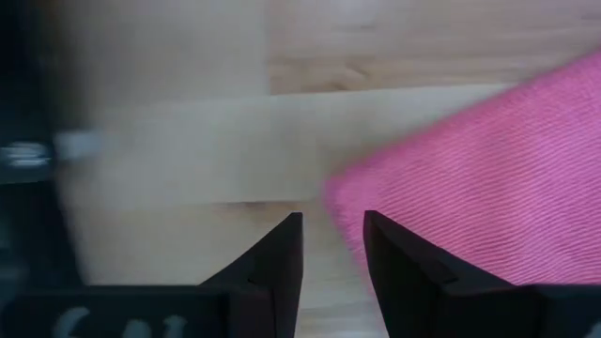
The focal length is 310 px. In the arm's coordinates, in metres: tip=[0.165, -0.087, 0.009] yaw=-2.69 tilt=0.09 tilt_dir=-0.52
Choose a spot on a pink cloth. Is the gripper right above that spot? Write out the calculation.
Pink cloth: at (486, 182)
Going straight down, the gripper lands at: (329, 202)
Error right in the picture ≈ 0.063 m
Error up in the picture ≈ 0.011 m
Picture right, in the arm's axes = (cos(yaw), sin(yaw)) = (cos(-2.69), sin(-2.69)) = (-0.900, -0.436)
Picture up, in the arm's axes = (-sin(yaw), cos(yaw)) = (0.436, -0.900)
Move = error right * picture right + error up * picture up = 0.063 * (-0.900, -0.436) + 0.011 * (0.436, -0.900) = (-0.052, -0.037) m
Target = tip + move = (0.165, -0.087) + (-0.052, -0.037) = (0.113, -0.124) m
Distance to move = sqrt((-0.052)^2 + (-0.037)^2) = 0.064 m
Lined up (within 0.02 m)? 0.064 >= 0.02, so no
